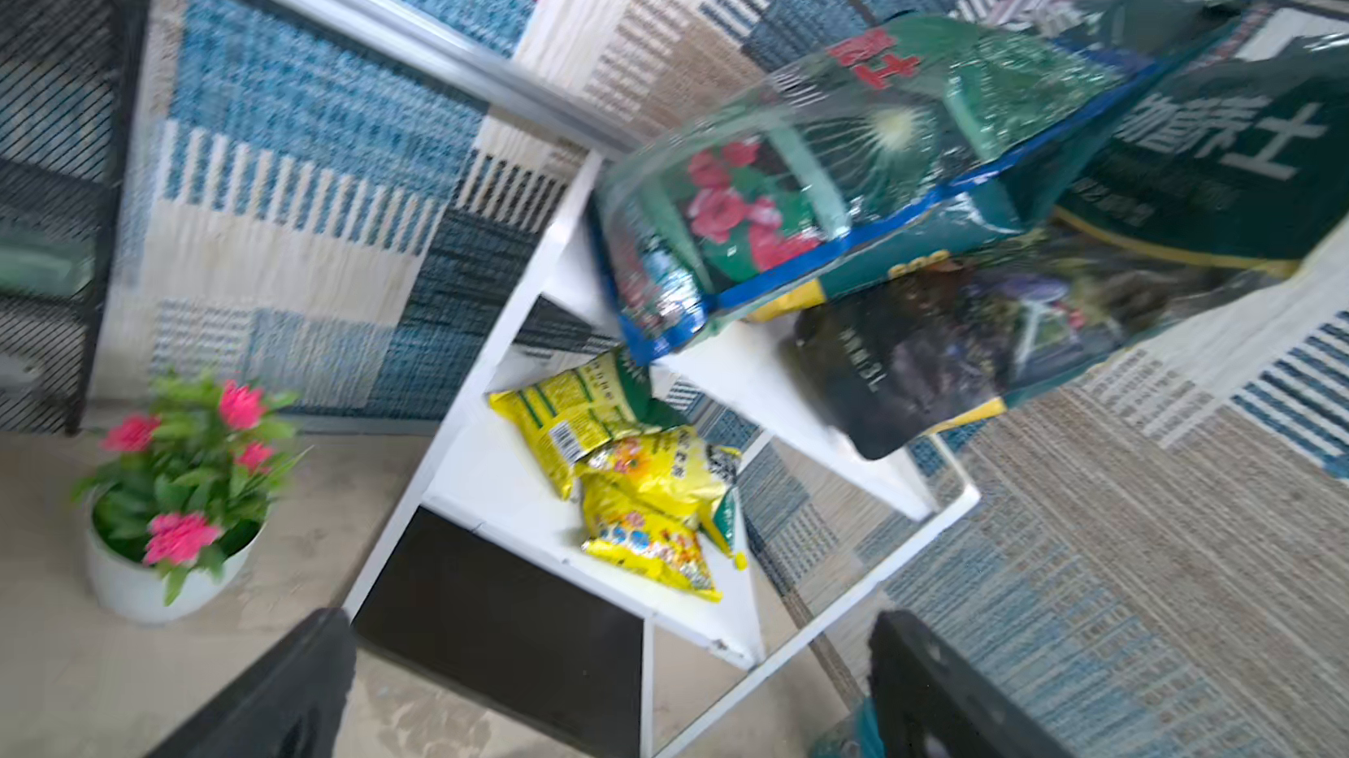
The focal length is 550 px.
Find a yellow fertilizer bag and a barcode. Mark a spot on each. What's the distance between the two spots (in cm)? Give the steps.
Yellow fertilizer bag: at (645, 541), depth ~ 39.4 cm
Barcode: at (564, 439), depth ~ 42.1 cm
Difference in the image plane ~ 8.8 cm
Depth difference = 42.1 - 39.4 = 2.7 cm
Straight-line distance = sqrt(difference in the image plane**2 + depth difference**2) = sqrt(8.8**2 + 2.7**2) = 9.2 cm
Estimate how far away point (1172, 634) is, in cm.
52.7
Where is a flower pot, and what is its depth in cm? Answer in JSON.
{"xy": [131, 589], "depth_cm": 35.7}
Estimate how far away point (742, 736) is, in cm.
55.5
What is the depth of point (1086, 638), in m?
0.573
